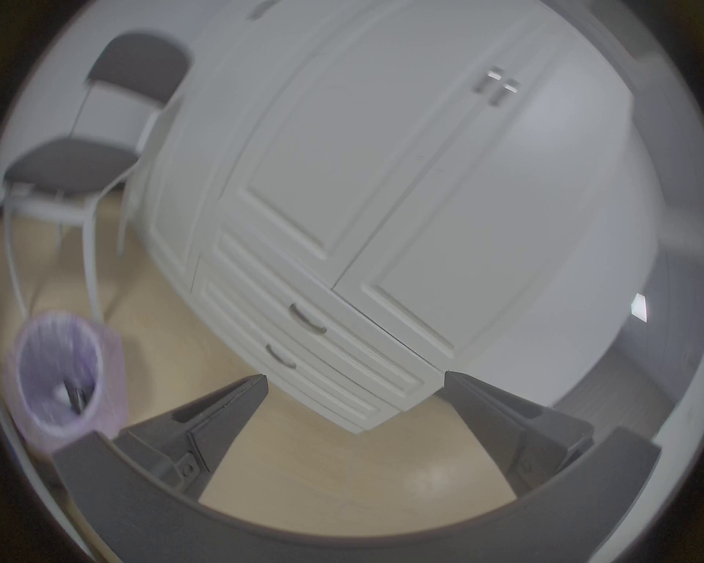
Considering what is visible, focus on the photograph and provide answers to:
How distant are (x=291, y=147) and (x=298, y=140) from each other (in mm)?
22

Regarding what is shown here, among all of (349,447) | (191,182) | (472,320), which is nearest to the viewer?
(472,320)

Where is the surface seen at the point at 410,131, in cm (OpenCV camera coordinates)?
(11.7, -30.1, 30.9)

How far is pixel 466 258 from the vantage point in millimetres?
360

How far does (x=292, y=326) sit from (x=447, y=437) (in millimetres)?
1151

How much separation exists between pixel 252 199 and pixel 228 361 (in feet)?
1.74

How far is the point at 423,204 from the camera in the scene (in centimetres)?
34.9

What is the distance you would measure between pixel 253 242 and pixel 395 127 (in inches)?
16.30

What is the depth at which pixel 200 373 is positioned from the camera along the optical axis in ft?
1.51

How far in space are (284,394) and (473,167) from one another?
847 mm

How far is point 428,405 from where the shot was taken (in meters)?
1.02

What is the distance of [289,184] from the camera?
38.9 centimetres

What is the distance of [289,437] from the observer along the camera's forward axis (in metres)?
0.48

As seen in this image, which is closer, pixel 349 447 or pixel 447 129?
pixel 447 129

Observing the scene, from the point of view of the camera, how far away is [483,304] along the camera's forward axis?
378mm

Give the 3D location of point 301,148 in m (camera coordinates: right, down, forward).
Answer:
(-0.112, -0.293, 0.360)

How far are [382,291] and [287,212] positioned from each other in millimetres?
283

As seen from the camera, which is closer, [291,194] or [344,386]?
[291,194]

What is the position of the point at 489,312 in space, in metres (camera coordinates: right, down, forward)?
(0.318, 0.071, 0.379)

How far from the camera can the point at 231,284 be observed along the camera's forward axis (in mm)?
496

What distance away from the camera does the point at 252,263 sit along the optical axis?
0.46 metres

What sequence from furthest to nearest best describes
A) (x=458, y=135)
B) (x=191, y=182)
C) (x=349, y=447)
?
(x=349, y=447) → (x=191, y=182) → (x=458, y=135)

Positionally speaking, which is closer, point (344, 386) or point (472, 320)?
point (472, 320)
